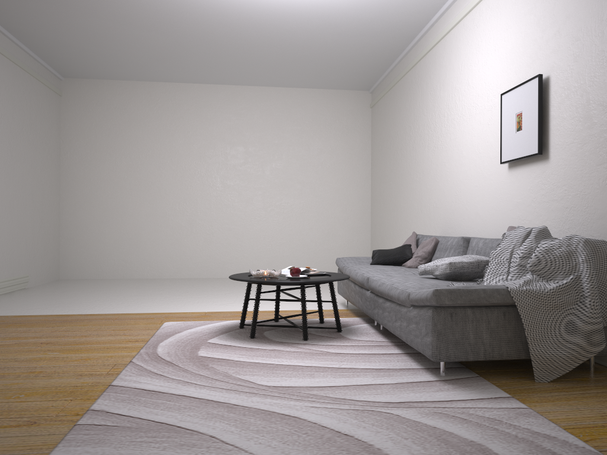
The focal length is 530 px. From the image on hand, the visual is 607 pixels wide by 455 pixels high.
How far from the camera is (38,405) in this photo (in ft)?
7.83

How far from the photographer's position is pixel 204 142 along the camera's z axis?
342 inches

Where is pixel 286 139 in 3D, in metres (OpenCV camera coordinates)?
(-0.64, -1.50, 8.89)

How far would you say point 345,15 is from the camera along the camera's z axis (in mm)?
5891

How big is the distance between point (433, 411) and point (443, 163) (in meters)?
3.86

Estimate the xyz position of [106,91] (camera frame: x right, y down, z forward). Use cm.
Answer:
(-352, -220, 847)

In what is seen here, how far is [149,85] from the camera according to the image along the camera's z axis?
28.1 feet

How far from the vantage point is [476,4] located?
192 inches

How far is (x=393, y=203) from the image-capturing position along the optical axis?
302 inches

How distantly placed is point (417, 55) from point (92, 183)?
5423 millimetres

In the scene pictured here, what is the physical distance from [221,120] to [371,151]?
8.50 feet

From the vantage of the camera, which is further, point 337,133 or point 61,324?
point 337,133

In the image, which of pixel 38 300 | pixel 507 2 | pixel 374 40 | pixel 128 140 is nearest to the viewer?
pixel 507 2

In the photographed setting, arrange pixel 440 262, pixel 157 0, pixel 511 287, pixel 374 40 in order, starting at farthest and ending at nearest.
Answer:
pixel 374 40 > pixel 157 0 > pixel 440 262 > pixel 511 287

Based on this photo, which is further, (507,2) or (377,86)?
(377,86)

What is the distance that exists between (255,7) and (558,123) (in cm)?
356

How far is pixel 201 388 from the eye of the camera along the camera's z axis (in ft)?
8.58

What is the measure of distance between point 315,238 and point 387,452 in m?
7.12

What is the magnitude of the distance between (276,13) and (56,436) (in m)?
5.00

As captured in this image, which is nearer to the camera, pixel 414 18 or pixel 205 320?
pixel 205 320

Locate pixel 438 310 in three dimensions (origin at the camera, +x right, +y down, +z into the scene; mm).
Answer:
(604, 438, 2783)

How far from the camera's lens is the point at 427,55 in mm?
6283

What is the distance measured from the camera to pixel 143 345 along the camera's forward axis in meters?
3.61
